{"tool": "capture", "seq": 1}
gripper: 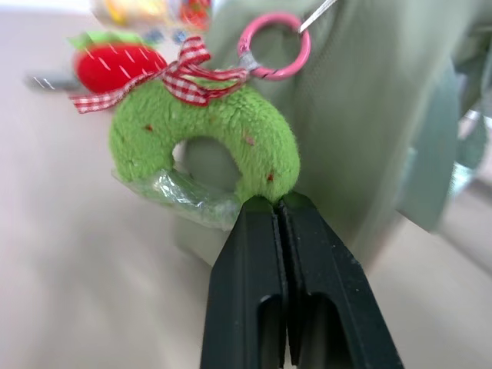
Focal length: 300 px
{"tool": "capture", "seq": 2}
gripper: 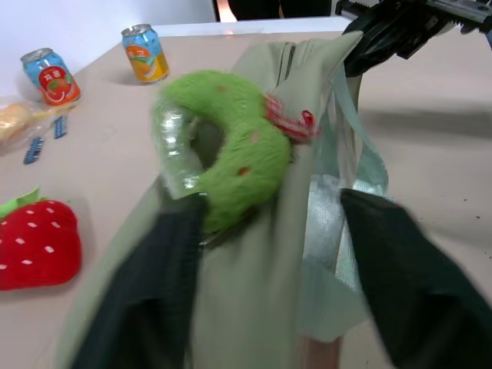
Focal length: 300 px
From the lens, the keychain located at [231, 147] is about 11 centimetres away.
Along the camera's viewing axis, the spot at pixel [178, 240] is 7 centimetres out.
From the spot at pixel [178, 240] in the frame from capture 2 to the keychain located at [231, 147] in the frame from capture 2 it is 5 centimetres.
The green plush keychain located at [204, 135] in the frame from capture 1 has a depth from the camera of 10 centimetres.
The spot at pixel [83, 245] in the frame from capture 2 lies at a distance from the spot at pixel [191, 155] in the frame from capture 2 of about 24 centimetres.
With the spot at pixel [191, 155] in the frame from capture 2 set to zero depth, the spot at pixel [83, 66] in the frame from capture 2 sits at 52 centimetres.
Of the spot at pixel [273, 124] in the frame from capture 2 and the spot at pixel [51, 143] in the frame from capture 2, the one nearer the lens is the spot at pixel [273, 124] in the frame from capture 2.
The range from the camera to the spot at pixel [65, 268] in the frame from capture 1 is 15 centimetres.
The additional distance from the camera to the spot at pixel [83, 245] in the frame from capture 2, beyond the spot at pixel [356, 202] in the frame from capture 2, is 21 centimetres.
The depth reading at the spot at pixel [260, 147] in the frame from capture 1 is 9 centimetres.
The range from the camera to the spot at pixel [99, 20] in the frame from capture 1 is 48 centimetres.
